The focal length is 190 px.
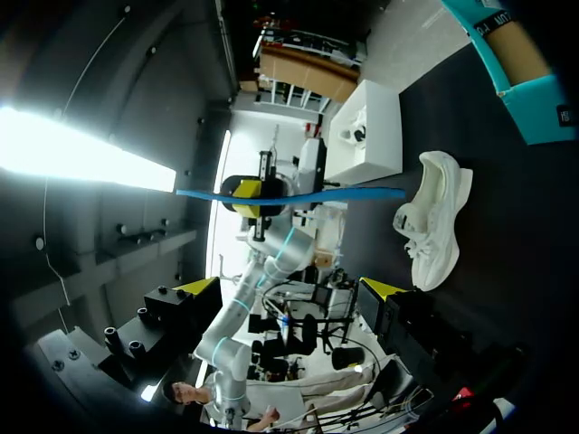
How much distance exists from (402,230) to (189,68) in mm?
4583

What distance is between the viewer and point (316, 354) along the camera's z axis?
8.744ft

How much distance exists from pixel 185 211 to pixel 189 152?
1.575 meters

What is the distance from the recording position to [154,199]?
9.979 feet

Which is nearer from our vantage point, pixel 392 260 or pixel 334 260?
pixel 392 260

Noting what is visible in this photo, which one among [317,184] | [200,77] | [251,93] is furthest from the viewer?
[251,93]

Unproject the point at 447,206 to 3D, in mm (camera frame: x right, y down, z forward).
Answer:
(283, -12, 261)

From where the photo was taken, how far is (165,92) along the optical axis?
239.4 cm

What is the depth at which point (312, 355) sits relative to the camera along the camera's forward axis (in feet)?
9.173

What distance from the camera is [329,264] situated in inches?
113.54

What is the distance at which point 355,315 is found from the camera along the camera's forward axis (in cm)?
186.0

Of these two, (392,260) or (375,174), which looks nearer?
(392,260)

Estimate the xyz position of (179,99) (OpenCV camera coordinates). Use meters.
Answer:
(-2.322, -2.364, 2.982)

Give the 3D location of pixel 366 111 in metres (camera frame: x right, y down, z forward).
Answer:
(0.223, -0.299, 0.476)

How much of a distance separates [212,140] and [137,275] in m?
3.783

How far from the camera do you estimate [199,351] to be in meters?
0.439

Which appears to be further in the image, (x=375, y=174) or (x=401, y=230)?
(x=375, y=174)

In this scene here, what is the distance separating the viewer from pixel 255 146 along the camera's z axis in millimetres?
4726

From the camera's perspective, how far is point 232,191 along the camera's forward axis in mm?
322

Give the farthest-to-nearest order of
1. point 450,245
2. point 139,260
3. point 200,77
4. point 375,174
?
point 200,77, point 139,260, point 375,174, point 450,245

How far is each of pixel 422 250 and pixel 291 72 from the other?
3638 millimetres

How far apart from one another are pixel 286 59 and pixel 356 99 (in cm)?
290.2

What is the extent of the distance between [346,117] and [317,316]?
7.825 ft
